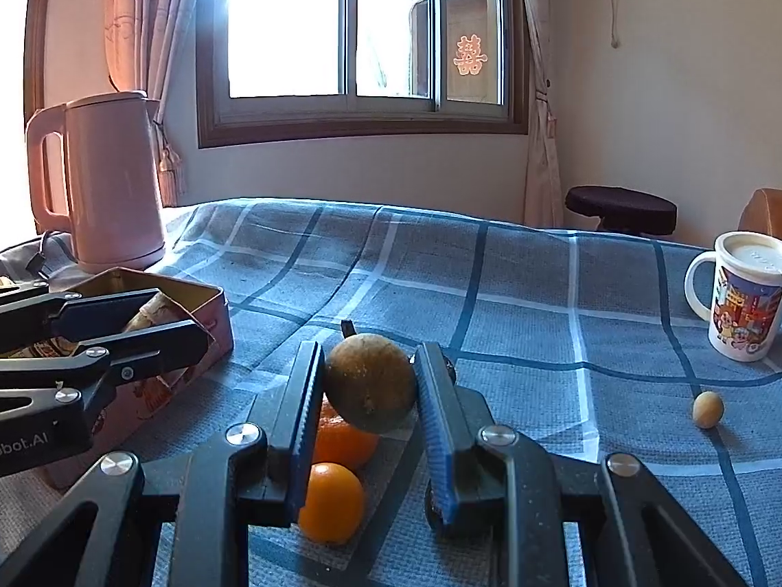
What depth would a depth sensor at the camera report for the small yellow round fruit located at <709, 408>? -> 7.8 in
Planning a pinch grasp on the brownish round fruit located at <369, 374>: how wide is it? -> 1.1 in
How do the brownish round fruit located at <369, 374> and the cloth located at <583, 346> compare, which is closer to the camera? -> the brownish round fruit
